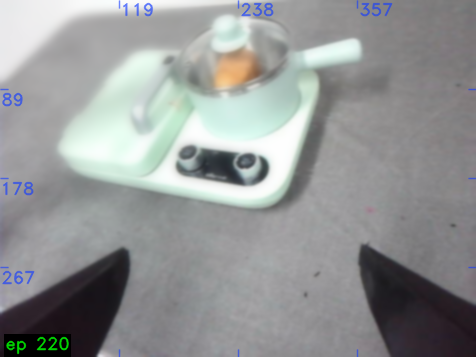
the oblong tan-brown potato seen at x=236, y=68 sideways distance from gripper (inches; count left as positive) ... 0.4
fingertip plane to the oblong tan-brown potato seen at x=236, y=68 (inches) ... 13.6
